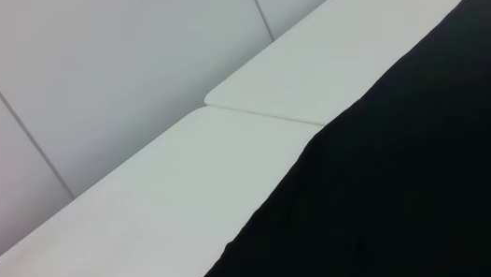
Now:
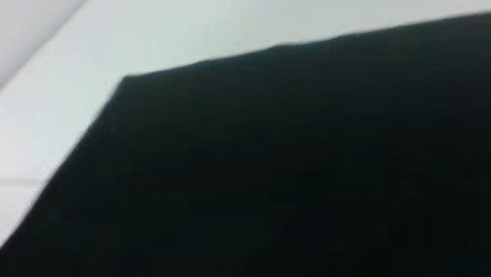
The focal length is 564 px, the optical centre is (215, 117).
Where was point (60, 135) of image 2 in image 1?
[341, 87]
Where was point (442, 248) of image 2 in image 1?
out of view
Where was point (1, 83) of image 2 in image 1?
[272, 34]
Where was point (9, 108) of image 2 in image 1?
[282, 56]
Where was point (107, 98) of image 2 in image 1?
[398, 58]
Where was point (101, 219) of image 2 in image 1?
[400, 174]
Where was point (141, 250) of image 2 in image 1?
[458, 214]
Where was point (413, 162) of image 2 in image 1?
out of view
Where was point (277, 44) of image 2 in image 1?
out of view
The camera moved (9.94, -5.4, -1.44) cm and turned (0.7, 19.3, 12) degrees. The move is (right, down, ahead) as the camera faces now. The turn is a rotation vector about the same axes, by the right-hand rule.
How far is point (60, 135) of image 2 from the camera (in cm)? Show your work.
Same point in image 1: (341, 87)
Lens distortion: small
Without the rotation = (341, 87) rotated by (-0.7, -19.3, -12) degrees = (142, 89)
Shift in x = 142 − 60 = 82 px
Pixels from centre = 142 − 215 = -73 px
Depth = (focal length × move right − pixels from centre × move ahead) / shift = (564 × 9.94 − (-73) × (-1.44)) / 82 = (5606.16 − 105.12) / 82 = 5501.04 / 82 = 67.1 cm
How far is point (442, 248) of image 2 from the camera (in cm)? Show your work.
Same point in image 1: out of view, so can't triangulate
Estimated depth ≈ 33.6 cm
